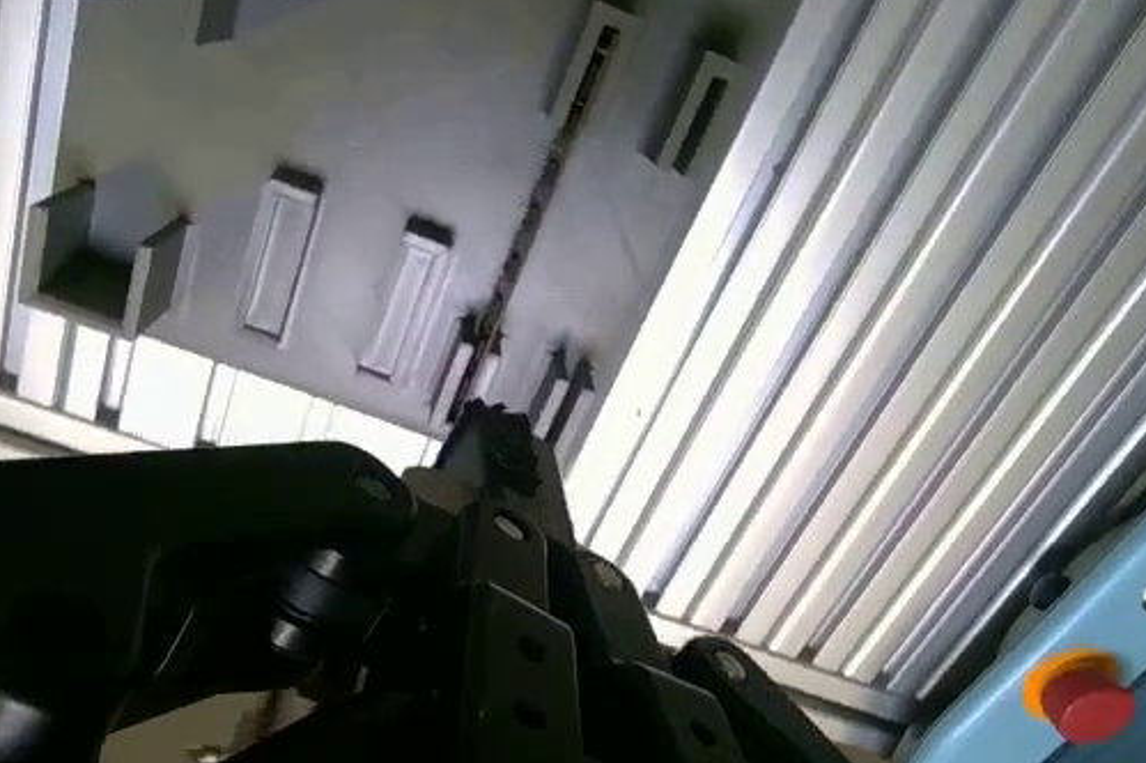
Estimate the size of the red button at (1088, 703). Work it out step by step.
Actual span ≈ 2.9 cm
Endpoints: (1072, 671), (1106, 739)
Span in pixels = √((1106 - 1072)² + (739 - 671)²) = 76 px
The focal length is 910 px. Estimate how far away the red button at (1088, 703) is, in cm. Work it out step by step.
Distance from the camera = focal length × actual span / span in pixels = 910 × 2.9 / 76 = 34.7 cm
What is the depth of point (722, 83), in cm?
26.9
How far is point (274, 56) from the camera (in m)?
0.285
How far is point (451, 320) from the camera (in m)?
0.326
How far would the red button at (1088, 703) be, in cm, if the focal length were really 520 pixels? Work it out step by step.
Distance from the camera = focal length × actual span / span in pixels = 520 × 2.9 / 76 = 19.8 cm
